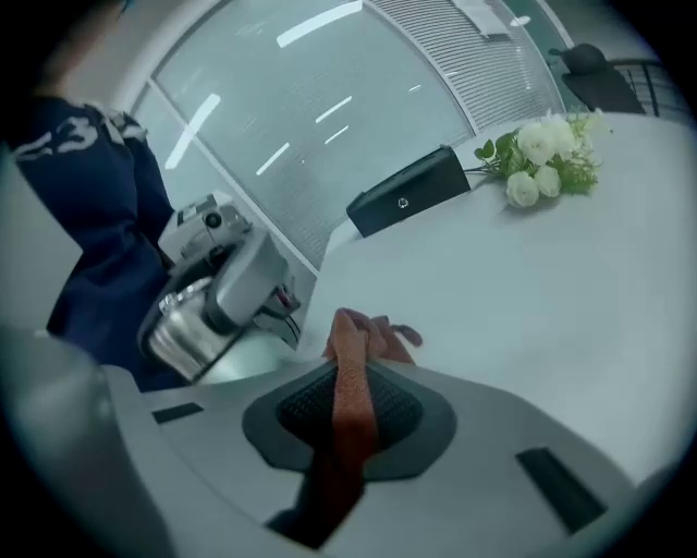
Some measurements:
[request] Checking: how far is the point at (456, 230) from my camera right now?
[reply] about 19.0 cm
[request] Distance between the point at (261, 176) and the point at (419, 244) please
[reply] about 82.0 cm
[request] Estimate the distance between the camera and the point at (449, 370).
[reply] about 9.6 cm
